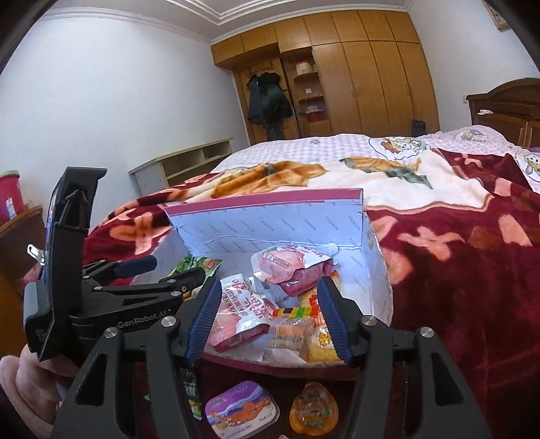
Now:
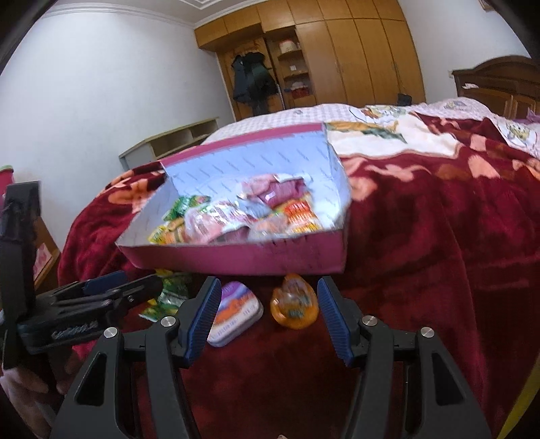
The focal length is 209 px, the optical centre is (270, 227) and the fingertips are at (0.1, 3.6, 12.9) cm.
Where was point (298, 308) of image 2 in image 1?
[318, 420]
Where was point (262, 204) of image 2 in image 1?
[283, 291]
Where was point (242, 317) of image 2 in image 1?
[258, 423]
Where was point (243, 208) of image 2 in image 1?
[259, 289]
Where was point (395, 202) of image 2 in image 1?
[433, 292]
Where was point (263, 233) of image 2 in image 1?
[285, 339]
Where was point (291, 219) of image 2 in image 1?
[318, 320]
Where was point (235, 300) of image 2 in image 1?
[250, 403]
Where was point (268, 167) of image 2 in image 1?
[290, 232]
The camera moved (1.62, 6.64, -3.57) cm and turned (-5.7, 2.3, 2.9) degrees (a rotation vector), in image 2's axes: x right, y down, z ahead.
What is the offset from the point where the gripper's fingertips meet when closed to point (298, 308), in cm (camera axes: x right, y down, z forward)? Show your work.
Match in image 1: (318, 420)
Lens distortion: too large to triangulate
Depth ≈ 15.1 cm
Right of the camera ≈ 2.2 cm
Down from the camera ≈ 6.3 cm
From the fingertips = (right, down, depth) − fingertips = (2.2, 6.3, 15.1) − (0.1, 3.6, 12.9) = (2.1, 2.7, 2.2) cm
If I closed now, would that point be between the fingertips? no
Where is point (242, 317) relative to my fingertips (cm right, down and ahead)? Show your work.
Match in image 1: (258, 423)
Lens distortion: too large to triangulate
Depth ≈ 15.5 cm
Right of the camera ≈ -2.3 cm
Down from the camera ≈ 7.3 cm
From the fingertips = (right, down, depth) − fingertips = (-2.3, 7.3, 15.5) − (0.1, 3.6, 12.9) = (-2.4, 3.7, 2.6) cm
If I closed now, would that point be between the fingertips? no
